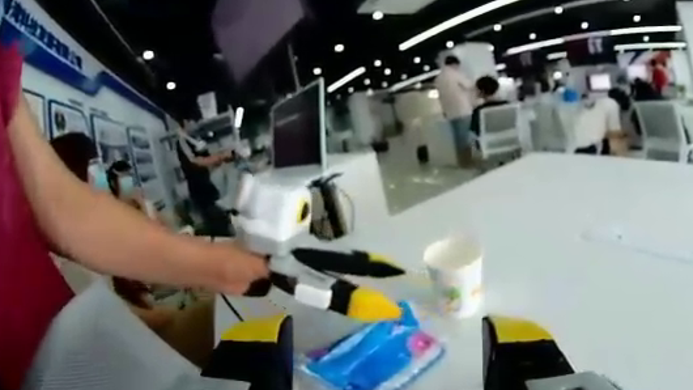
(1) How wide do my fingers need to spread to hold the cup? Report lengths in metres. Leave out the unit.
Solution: 0.057
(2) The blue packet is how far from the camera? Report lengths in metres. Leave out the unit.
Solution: 0.253
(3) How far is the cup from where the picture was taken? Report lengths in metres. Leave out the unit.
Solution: 0.282
